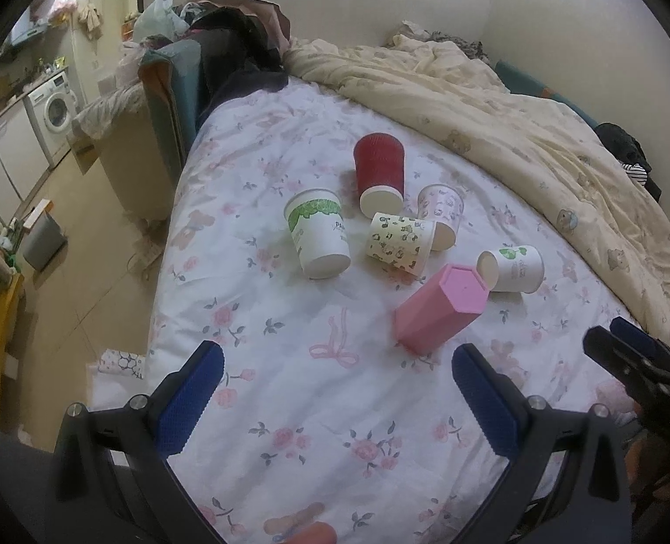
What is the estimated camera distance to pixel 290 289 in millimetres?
295

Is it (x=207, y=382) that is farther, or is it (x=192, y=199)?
(x=192, y=199)

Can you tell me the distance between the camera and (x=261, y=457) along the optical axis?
0.180m

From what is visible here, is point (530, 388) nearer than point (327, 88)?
Yes

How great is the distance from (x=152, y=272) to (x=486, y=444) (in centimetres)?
104.2

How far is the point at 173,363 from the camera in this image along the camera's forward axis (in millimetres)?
212

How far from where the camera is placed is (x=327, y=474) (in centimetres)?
18.1

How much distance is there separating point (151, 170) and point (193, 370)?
0.795m

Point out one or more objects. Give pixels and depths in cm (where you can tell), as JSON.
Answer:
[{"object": "washing machine", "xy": [54, 104]}, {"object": "green leaf", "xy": [513, 266], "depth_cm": 28.8}, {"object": "crumpled cream duvet", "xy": [532, 117], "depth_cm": 62.6}, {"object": "red ribbed cup", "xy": [379, 170], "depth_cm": 35.7}, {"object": "grey bin", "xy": [41, 239]}, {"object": "patterned cream cup", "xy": [399, 242], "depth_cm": 28.9}]

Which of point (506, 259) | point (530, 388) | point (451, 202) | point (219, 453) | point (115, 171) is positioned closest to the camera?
point (219, 453)

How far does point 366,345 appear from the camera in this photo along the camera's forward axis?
0.880ft

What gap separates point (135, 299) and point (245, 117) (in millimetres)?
726

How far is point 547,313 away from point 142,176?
1.023 meters

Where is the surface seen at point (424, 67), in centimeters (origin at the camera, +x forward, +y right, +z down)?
(91.3, 40.4, -92.5)

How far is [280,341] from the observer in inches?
10.07

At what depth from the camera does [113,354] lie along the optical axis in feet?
1.577

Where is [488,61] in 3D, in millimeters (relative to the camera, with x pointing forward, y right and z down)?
(1068, 946, -1293)

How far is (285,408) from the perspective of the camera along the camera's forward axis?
21.6cm
